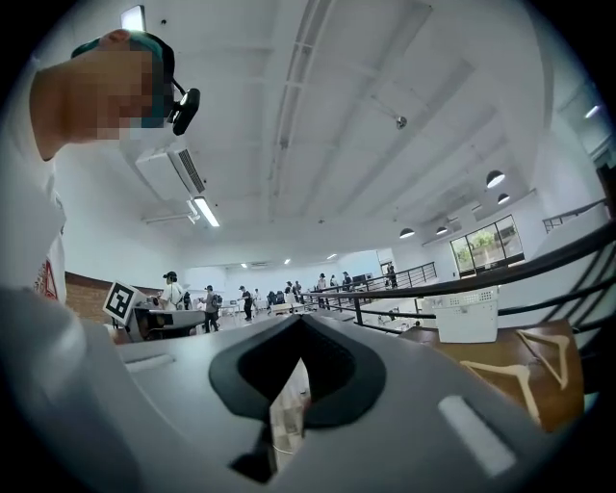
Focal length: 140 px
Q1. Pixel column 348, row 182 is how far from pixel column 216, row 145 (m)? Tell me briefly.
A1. A string stretched from pixel column 216, row 145 to pixel column 348, row 182 would measure 3.29 meters.

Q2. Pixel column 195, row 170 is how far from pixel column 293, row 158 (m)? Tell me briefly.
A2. A string stretched from pixel column 293, row 158 to pixel column 195, row 170 would measure 1.85 meters.

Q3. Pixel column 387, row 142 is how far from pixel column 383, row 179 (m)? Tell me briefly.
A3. A string stretched from pixel column 383, row 179 to pixel column 387, row 142 would measure 1.33 meters.

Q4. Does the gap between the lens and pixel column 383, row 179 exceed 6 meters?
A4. no

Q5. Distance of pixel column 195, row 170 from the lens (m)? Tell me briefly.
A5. Seen from the camera, pixel column 195, row 170 lies at a depth of 1.65 meters.

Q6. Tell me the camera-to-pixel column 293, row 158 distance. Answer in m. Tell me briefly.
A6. The depth of pixel column 293, row 158 is 2.74 meters.

